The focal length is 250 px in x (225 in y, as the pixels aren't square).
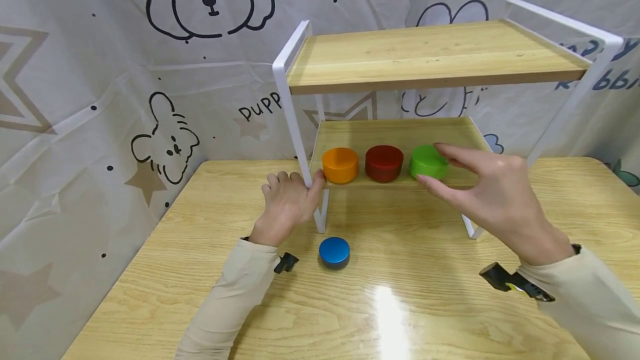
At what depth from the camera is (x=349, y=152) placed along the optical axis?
1.231 feet

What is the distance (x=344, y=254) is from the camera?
0.416 m

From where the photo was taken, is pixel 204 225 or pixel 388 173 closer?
pixel 388 173

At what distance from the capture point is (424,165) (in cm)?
34.3

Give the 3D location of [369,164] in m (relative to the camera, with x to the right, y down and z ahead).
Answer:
(0.073, -0.027, 0.362)

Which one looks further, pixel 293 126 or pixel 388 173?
pixel 388 173

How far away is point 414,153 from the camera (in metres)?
0.349

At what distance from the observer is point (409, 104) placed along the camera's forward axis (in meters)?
0.541

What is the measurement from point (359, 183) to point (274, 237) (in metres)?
0.156

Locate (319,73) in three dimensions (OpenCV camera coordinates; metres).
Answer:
(-0.001, -0.133, 0.273)

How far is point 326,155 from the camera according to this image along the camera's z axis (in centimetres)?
37.0

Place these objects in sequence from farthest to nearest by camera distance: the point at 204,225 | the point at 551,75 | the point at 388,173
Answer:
the point at 204,225 > the point at 388,173 > the point at 551,75

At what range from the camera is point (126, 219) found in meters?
0.487

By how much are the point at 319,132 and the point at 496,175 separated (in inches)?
12.45

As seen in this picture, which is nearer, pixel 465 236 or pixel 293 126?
pixel 293 126

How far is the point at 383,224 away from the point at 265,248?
26.7 centimetres

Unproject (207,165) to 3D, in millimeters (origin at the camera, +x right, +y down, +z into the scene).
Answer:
(-325, -48, 708)

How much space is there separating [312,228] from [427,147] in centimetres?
28.7

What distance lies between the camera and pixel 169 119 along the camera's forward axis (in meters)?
0.608

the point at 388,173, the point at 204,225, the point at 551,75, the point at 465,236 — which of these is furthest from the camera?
the point at 204,225

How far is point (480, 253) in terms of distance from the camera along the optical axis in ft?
1.422

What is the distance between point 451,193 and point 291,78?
0.223 meters

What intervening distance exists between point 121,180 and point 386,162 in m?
0.494
